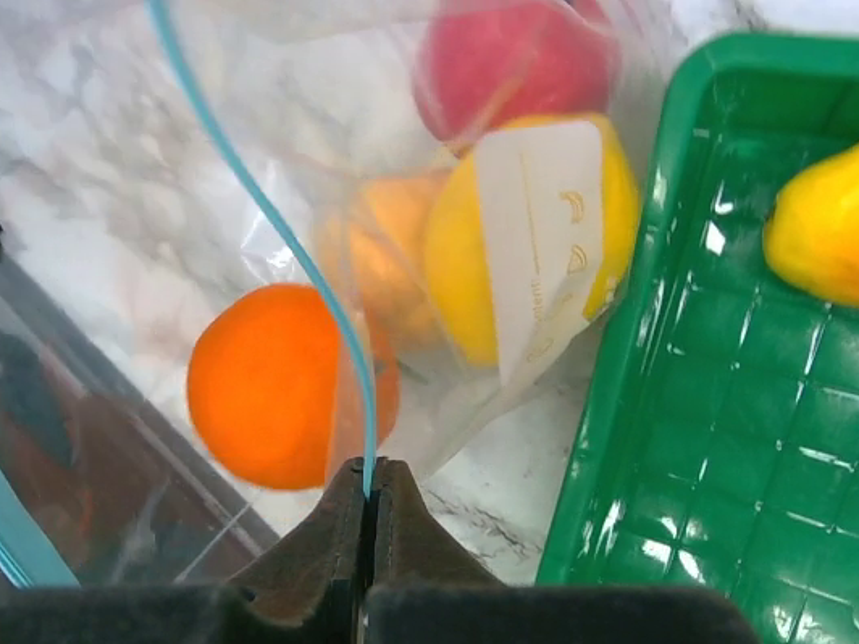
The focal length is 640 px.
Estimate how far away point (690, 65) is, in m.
0.200
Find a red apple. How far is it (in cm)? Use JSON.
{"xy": [540, 55], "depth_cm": 22.8}
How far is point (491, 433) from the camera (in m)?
0.308
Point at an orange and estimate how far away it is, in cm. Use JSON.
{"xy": [263, 360], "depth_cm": 19.9}
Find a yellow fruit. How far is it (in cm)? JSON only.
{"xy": [842, 233], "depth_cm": 19.3}
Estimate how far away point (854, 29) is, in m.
0.230
